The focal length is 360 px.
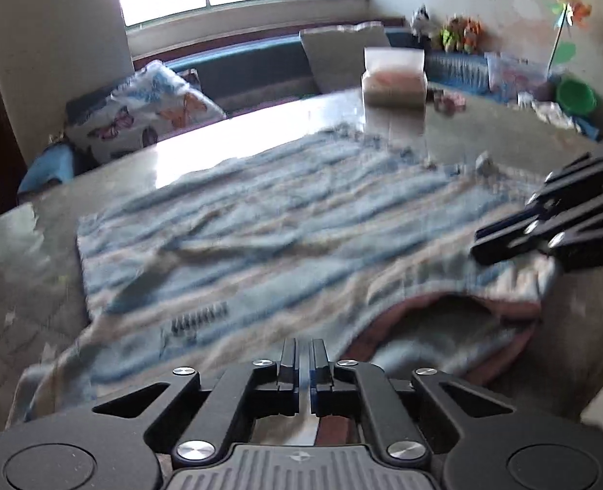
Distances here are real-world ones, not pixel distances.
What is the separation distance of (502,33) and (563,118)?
0.846m

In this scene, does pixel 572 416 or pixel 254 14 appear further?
pixel 254 14

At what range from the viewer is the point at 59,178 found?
1062 mm

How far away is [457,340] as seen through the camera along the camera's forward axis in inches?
8.23

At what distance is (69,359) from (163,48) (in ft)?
7.803

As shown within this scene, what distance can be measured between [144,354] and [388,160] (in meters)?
0.344

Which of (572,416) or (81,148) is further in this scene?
(81,148)

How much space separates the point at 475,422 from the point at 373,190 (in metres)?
0.330

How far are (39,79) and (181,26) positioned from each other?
111.0cm

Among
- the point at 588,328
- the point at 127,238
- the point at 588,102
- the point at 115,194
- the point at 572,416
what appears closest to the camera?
the point at 572,416

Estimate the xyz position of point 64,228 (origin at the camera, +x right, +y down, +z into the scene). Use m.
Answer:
(-0.322, -0.026, 0.417)

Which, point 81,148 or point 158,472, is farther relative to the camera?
point 81,148

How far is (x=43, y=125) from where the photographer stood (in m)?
1.513

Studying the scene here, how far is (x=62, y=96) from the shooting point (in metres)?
1.505

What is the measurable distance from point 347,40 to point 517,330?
2.120 m

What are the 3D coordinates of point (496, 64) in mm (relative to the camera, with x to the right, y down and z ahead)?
(1103, -1036, 1650)

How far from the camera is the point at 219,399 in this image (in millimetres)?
79

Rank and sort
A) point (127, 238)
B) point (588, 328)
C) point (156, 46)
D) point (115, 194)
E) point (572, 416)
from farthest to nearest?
point (156, 46) → point (115, 194) → point (127, 238) → point (588, 328) → point (572, 416)

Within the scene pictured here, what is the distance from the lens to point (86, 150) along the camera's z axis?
53.19 inches

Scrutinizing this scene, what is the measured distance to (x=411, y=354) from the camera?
205 millimetres

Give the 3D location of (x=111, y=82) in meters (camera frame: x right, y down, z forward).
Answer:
(-1.025, -0.888, 1.621)

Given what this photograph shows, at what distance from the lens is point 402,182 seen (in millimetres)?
381

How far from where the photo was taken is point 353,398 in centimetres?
9.2
